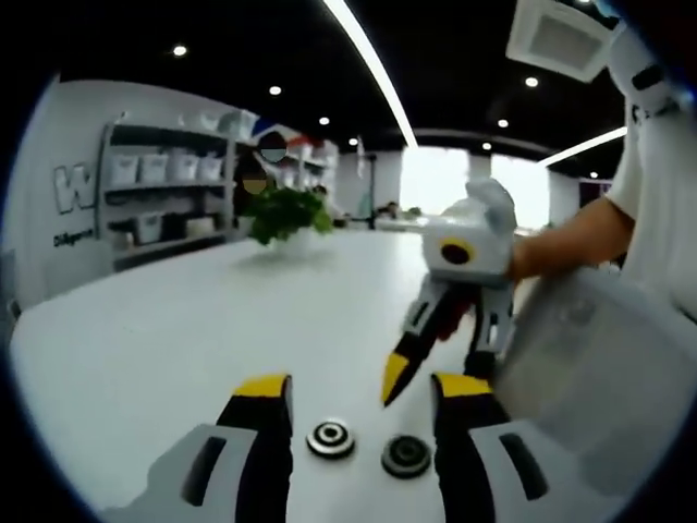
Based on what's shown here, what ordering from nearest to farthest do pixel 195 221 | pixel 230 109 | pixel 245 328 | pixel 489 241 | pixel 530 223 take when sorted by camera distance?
pixel 489 241, pixel 245 328, pixel 195 221, pixel 230 109, pixel 530 223

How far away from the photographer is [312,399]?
9.11 inches

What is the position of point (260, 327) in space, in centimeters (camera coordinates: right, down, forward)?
(-16.9, 10.5, 37.7)

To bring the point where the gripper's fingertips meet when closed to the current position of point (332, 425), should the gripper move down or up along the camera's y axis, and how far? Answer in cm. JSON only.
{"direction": "down", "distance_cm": 8.5}

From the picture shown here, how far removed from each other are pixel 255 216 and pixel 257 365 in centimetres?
62.0

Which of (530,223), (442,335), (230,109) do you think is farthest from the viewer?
(530,223)

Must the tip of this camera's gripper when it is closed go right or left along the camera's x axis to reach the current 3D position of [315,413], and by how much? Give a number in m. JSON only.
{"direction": "left", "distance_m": 0.047}

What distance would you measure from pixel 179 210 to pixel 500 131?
5.590m

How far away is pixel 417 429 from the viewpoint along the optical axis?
190mm

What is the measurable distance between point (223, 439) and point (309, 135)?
4730mm

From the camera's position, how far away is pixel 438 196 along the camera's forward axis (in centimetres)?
479.3

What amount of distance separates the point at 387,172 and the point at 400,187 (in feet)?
1.595

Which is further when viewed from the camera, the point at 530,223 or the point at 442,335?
the point at 530,223

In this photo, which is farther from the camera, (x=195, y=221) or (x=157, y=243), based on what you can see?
(x=195, y=221)

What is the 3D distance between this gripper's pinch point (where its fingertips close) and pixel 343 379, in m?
0.175

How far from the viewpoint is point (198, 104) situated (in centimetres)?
178.6

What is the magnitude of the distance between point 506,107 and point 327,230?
400.2 cm

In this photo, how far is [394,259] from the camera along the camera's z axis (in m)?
0.931

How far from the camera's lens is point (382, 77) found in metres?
2.114

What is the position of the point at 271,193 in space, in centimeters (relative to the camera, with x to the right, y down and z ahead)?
(-31.2, -27.5, 78.4)

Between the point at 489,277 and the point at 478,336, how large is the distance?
49 mm

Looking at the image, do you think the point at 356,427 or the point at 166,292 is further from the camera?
the point at 166,292

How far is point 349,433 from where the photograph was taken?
0.170 m

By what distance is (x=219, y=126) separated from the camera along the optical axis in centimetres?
196.4

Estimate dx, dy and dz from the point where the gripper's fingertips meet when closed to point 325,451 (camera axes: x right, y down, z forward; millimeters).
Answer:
(-30, 96, 33)

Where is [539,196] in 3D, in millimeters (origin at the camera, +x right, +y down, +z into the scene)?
(4162, -1625, 3869)

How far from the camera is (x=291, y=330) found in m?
0.378
